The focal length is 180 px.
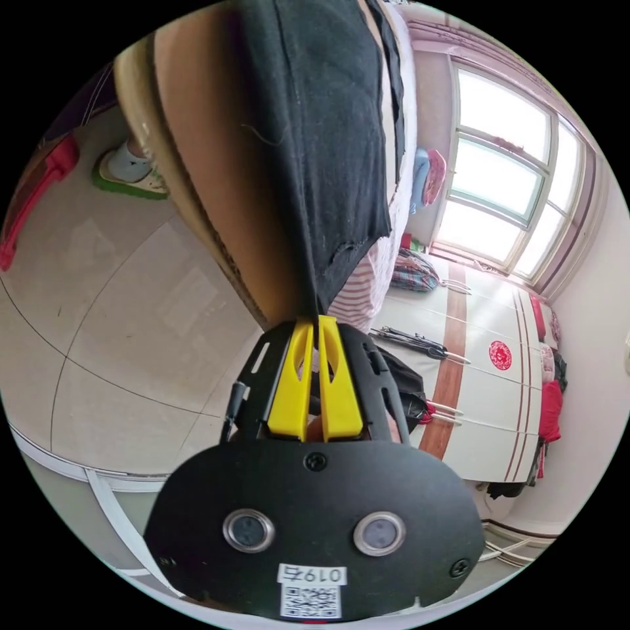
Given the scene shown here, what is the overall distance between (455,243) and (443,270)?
1.133 m

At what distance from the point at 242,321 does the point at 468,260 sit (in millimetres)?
4508

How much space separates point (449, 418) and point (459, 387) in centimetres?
44.6

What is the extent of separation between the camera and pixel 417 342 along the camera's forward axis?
2232 millimetres

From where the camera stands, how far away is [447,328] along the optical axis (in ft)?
7.595

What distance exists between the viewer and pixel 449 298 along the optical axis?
2591mm

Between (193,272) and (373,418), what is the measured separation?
1.115 m

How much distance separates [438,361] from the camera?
2.073 m

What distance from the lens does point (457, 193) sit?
2.389 metres

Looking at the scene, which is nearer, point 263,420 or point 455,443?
point 263,420

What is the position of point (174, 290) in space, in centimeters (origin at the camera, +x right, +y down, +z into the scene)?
(-74.5, -15.7, 80.6)

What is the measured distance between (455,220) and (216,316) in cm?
450.5

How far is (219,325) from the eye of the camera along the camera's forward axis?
3.815ft

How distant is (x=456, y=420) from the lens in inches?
61.62

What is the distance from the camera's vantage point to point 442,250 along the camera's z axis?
340.4cm

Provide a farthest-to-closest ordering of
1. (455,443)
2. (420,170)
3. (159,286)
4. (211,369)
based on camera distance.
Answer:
1. (420,170)
2. (455,443)
3. (211,369)
4. (159,286)

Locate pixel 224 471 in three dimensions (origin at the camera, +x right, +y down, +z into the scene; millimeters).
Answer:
(-27, 45, 39)

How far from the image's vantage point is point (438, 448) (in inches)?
57.12

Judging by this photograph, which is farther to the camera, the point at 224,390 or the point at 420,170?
the point at 420,170

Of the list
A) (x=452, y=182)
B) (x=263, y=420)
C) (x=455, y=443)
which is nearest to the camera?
(x=263, y=420)

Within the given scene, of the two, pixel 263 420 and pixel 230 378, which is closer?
pixel 263 420

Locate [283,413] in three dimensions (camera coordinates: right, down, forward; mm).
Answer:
(-12, 35, 63)

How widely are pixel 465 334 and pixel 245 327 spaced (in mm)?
2908
